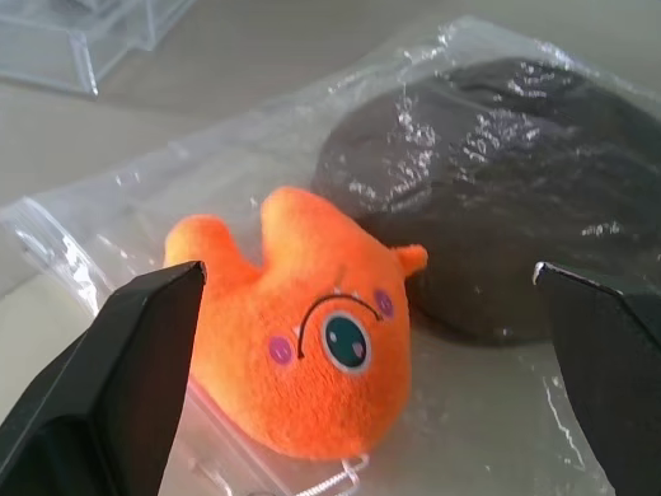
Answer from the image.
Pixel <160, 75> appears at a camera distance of 312 mm.
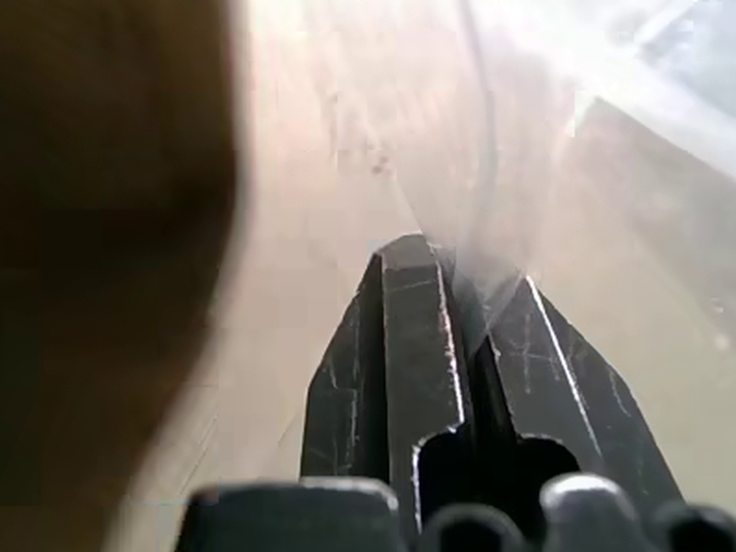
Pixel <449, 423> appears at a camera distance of 64 mm.
